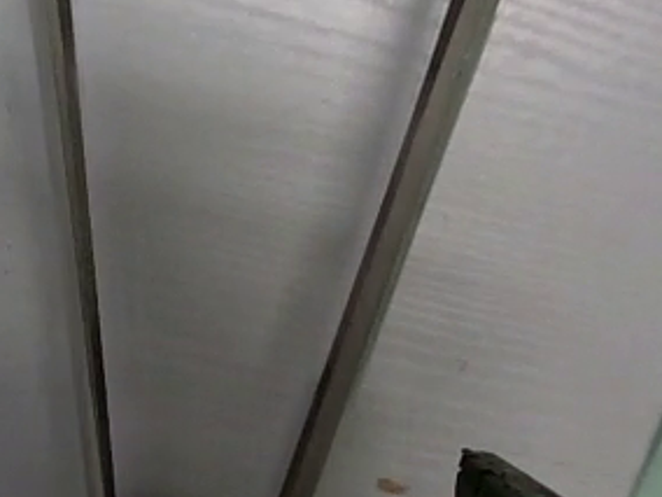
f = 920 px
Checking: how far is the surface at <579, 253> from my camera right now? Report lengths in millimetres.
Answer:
185 millimetres
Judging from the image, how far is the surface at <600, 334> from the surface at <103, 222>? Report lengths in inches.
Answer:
4.0 inches
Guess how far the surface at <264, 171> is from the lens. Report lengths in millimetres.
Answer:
172 millimetres
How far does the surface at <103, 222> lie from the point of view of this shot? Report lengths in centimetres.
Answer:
17.0 centimetres
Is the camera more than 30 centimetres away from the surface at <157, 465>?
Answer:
no
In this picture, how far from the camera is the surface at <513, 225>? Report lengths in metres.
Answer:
0.182 metres
